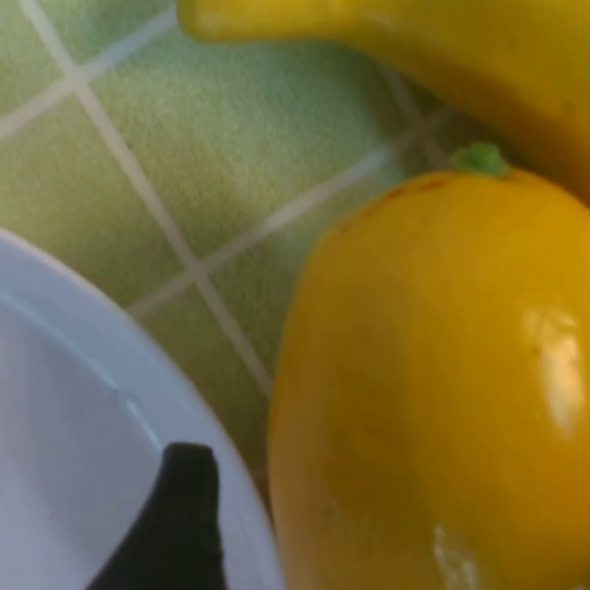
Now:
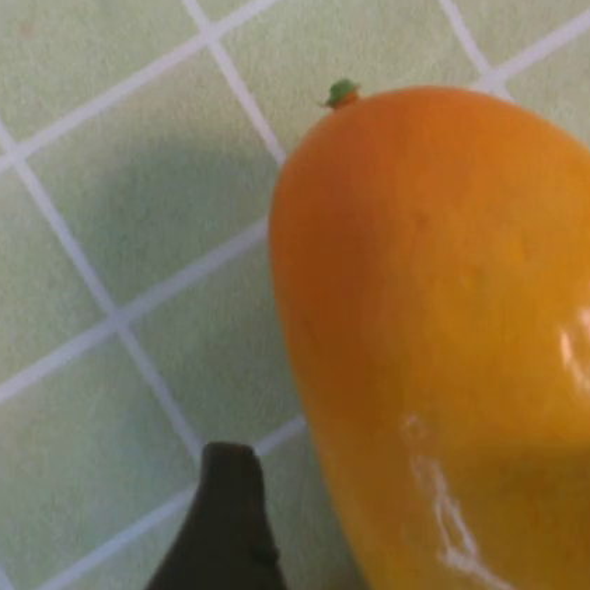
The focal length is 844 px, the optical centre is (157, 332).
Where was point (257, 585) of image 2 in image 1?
on the gripper
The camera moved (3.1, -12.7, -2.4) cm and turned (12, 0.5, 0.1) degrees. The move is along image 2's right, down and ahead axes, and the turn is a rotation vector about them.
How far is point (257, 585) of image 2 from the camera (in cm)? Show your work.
In image 1: it moves with the camera, so can't triangulate
Depth by eye ≈ 7.6 cm
